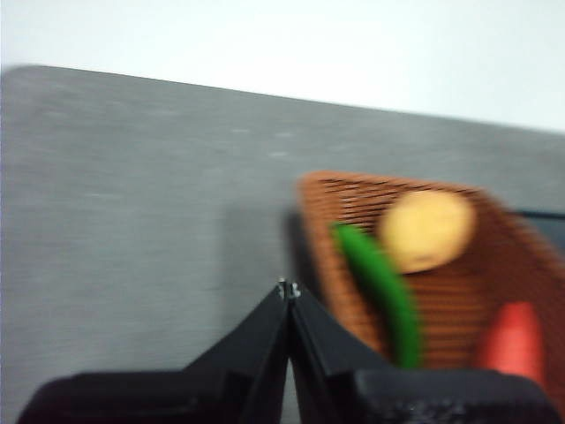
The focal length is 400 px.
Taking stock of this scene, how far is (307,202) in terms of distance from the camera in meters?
0.311

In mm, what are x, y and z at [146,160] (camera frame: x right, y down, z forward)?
(-160, -58, 449)

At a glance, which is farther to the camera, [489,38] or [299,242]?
[489,38]

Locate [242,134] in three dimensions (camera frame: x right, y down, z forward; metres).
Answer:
(-0.066, -0.109, 0.563)

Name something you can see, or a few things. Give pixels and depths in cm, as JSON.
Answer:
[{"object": "long green vegetable", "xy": [385, 296], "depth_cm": 27.6}, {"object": "carrot", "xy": [516, 340], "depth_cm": 26.6}]

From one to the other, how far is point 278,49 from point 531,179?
0.463 metres

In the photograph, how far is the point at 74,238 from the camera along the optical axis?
320 mm

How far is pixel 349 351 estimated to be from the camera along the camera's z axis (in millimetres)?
86

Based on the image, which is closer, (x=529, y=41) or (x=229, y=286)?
(x=229, y=286)

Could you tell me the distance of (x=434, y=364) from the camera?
0.267 metres

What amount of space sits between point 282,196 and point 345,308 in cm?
23.3

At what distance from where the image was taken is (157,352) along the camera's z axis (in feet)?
0.815

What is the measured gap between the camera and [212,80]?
0.712m

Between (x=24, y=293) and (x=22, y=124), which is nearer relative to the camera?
(x=24, y=293)

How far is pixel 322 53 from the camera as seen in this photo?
721 millimetres

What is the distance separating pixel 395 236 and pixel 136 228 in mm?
216

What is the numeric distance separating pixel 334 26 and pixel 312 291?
0.545 metres

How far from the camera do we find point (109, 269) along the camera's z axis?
299 mm
